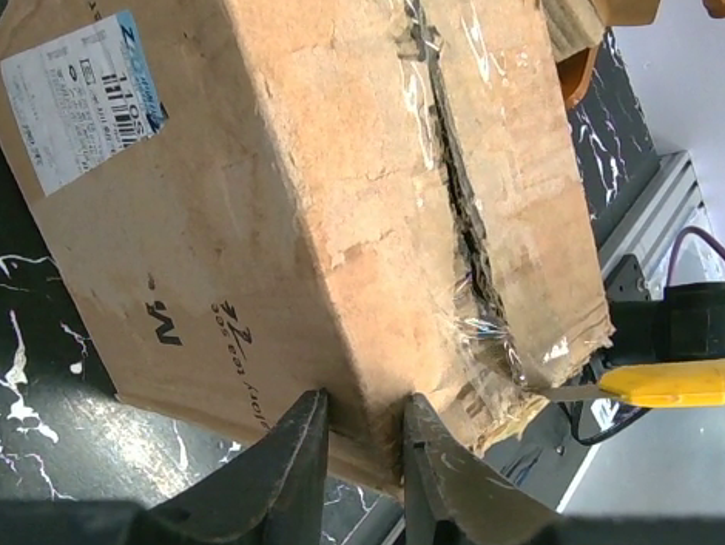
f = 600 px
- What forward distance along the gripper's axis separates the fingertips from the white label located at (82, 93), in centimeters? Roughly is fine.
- approximately 8 centimeters
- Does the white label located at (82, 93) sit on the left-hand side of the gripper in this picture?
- yes
